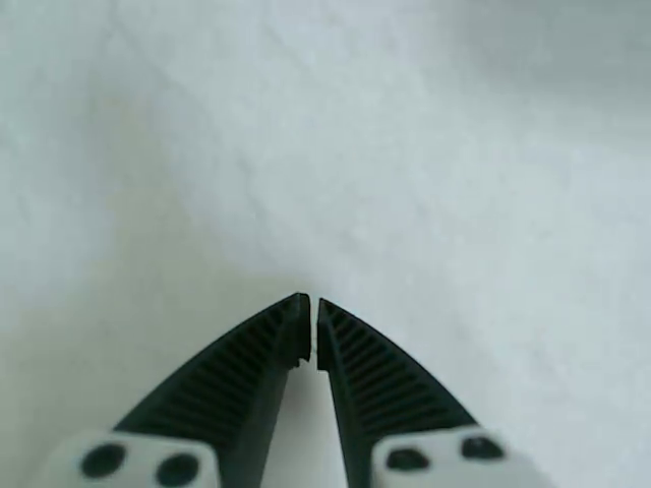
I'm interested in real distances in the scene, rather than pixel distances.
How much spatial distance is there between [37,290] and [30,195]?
31mm

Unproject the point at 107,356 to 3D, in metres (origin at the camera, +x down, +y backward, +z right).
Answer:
(0.034, -0.141, -0.070)

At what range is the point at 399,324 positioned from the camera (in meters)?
0.133

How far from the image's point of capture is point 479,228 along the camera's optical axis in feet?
0.443

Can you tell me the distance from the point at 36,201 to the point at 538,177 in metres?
0.158

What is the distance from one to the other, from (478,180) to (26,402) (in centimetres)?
15.3

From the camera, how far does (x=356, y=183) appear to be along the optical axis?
14.1 centimetres

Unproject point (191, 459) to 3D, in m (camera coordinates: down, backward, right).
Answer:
(0.034, -0.073, -0.023)

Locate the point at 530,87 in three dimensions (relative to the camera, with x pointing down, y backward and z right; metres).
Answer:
(-0.048, -0.140, 0.059)

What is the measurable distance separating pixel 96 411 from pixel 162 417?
0.069 meters

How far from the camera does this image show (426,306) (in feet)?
0.442

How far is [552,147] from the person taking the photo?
0.452ft

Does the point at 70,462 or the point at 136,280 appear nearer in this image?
the point at 70,462

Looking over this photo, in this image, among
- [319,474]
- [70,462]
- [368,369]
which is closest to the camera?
[70,462]

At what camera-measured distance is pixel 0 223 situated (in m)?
0.149

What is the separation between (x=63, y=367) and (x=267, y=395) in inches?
3.20

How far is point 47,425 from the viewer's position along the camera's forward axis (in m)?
0.139

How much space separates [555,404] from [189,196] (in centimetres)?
12.4

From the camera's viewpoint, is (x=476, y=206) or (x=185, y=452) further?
(x=476, y=206)

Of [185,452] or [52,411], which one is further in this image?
[52,411]

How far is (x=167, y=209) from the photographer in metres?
0.145

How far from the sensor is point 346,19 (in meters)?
0.147

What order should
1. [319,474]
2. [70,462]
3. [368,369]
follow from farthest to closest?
[319,474] → [368,369] → [70,462]
